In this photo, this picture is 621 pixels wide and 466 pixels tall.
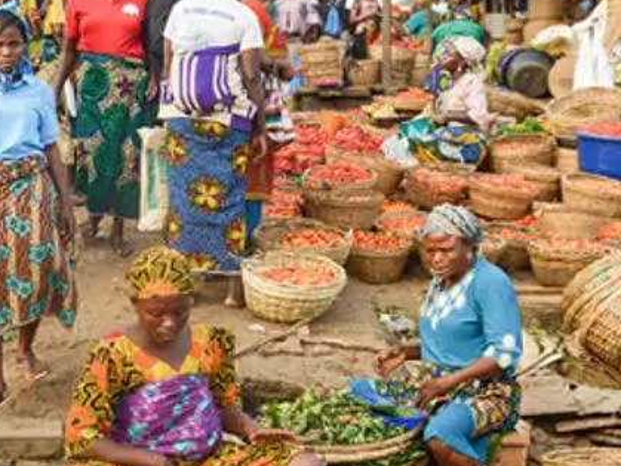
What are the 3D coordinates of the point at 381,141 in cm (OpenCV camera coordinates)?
(66, -85, 1203)

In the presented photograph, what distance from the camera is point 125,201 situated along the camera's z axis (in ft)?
26.2

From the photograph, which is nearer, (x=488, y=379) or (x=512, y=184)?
(x=488, y=379)

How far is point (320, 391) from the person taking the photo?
5.72 meters

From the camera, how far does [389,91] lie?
621 inches

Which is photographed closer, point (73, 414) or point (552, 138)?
point (73, 414)

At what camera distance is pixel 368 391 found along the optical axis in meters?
5.35

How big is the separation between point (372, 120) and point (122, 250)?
653cm

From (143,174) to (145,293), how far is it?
12.5ft

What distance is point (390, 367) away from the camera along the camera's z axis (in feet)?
17.8

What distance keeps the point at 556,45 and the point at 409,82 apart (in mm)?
3670

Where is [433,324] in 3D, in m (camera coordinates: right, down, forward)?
(0.49, 0.36, 5.12)

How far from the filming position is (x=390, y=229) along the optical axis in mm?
8946

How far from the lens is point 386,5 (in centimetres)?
1485

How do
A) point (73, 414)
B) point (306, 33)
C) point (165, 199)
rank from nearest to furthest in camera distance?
point (73, 414), point (165, 199), point (306, 33)

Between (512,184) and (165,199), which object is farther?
(512,184)

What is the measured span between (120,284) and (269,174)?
3.58ft

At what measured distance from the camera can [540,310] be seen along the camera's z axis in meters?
8.12

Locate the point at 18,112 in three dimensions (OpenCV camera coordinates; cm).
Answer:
(-128, -53, 554)

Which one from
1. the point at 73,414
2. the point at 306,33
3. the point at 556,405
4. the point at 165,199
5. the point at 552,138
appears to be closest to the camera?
the point at 73,414

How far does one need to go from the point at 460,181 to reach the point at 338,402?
509cm

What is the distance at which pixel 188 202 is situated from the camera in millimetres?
7128

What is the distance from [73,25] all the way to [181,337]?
3.97 metres
